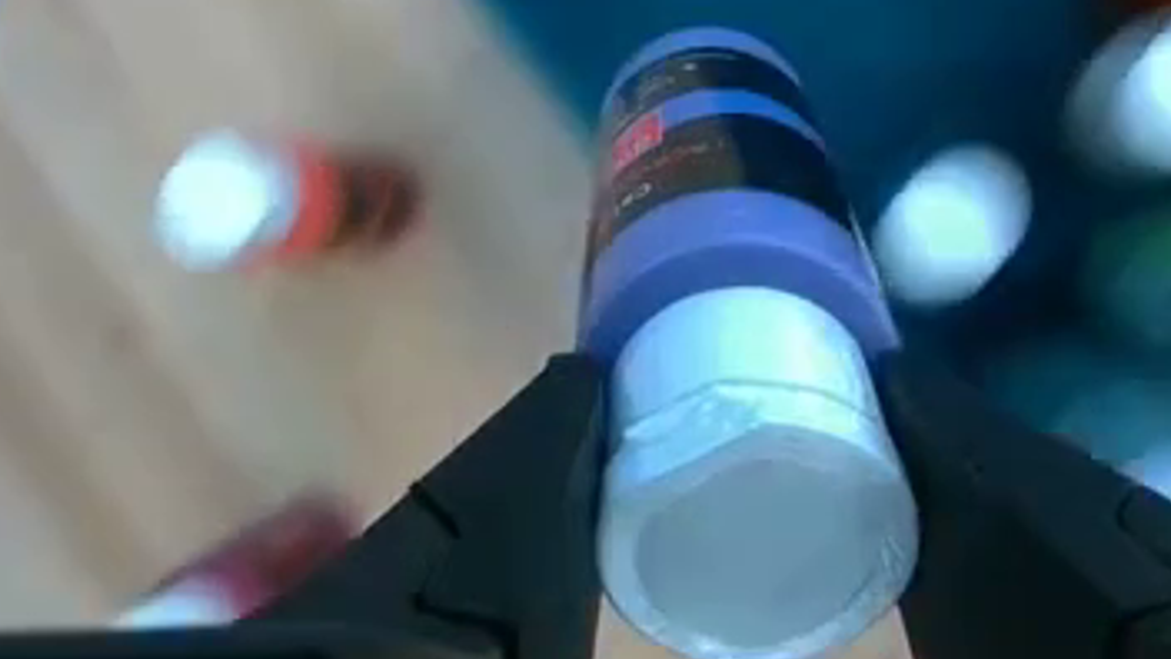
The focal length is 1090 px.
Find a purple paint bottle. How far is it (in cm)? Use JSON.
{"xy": [726, 354], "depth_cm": 9.0}
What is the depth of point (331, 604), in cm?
6.0
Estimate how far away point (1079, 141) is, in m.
0.31
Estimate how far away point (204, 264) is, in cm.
36.8
